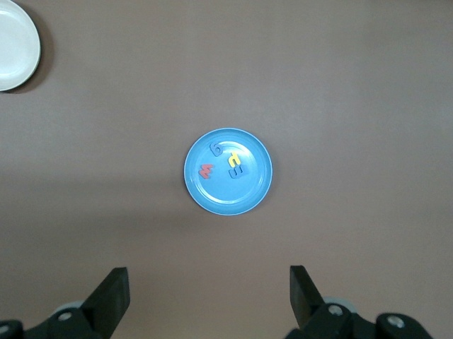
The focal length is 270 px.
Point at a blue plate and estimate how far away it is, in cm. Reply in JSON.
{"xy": [228, 165], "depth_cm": 63.0}
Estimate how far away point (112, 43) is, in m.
0.604
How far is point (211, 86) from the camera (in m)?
0.616
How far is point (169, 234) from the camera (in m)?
0.648
